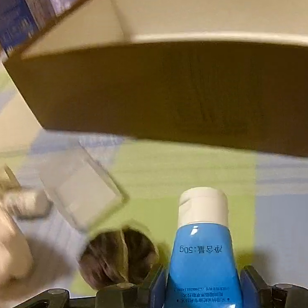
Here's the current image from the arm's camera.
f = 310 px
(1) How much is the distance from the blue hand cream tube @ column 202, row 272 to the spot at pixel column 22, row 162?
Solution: 33.0 centimeters.
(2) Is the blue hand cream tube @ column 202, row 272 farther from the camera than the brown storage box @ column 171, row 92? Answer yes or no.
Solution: No.
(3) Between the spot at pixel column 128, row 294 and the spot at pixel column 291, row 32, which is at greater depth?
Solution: The spot at pixel column 291, row 32.
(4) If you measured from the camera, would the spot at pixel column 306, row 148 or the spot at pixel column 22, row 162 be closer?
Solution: The spot at pixel column 306, row 148.
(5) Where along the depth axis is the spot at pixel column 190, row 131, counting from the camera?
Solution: 30.1 centimeters.
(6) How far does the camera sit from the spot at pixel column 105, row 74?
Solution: 28.6 centimeters.
